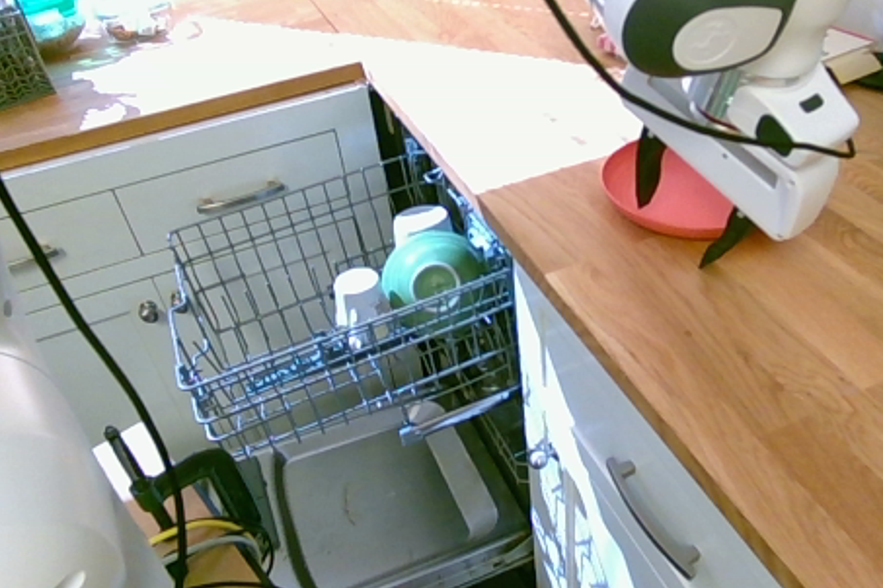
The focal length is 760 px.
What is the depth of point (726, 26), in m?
0.446
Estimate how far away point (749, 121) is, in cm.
53.8
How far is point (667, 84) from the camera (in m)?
0.619
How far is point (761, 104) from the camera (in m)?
0.524
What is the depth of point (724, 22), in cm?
44.3
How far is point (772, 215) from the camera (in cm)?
58.2
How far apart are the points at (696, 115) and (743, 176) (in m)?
0.062
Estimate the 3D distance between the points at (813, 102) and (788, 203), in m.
0.074
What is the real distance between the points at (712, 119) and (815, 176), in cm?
8.6
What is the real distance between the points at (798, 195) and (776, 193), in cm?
2.4
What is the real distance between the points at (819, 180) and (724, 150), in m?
0.079
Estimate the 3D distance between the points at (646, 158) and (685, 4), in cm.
26.6
